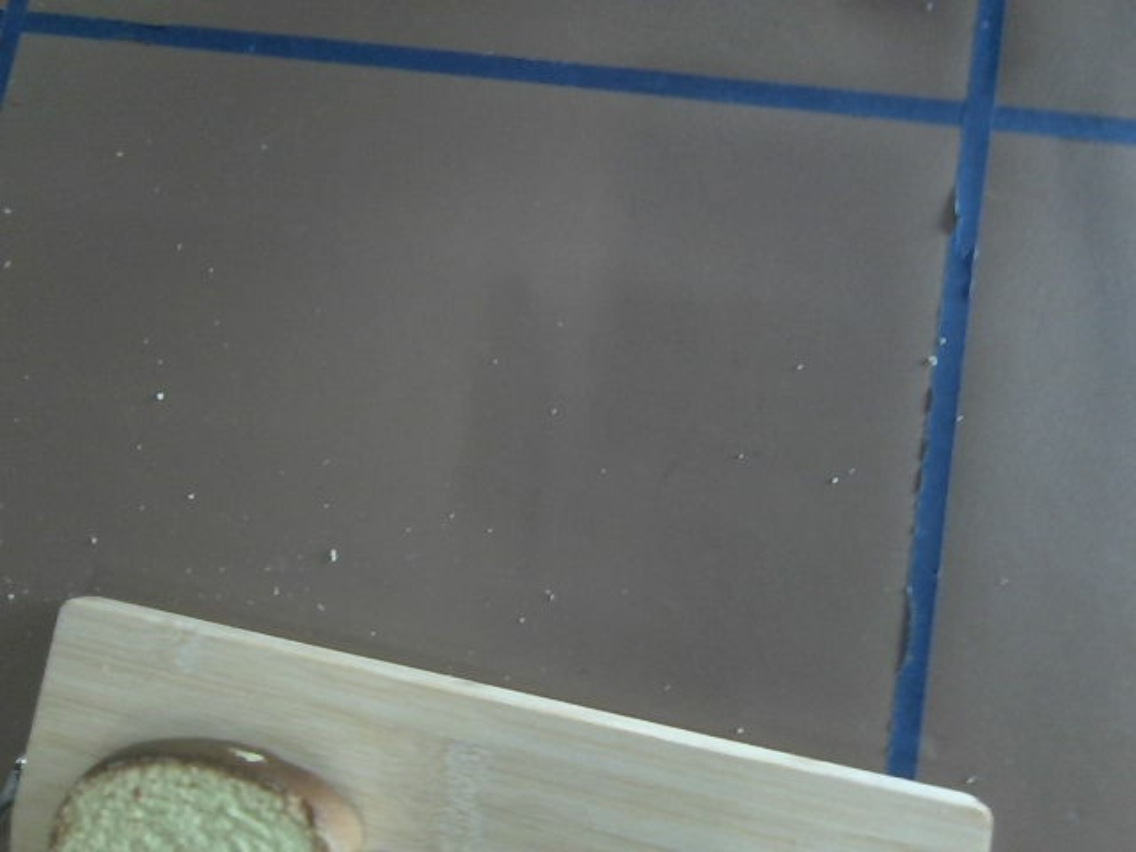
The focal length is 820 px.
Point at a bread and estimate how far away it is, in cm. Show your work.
Position in the image: (167, 794)
Opposite edges: (68, 796), (338, 796)
Apparent size = 338 - 68 = 270 px
Actual size: about 9.1 cm
Distance from the camera = focal length * actual size / apparent size = 820 * 9.1 / 270 = 27.6 cm
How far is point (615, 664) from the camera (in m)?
0.298
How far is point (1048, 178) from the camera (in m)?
0.301
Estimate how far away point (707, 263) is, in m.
0.313
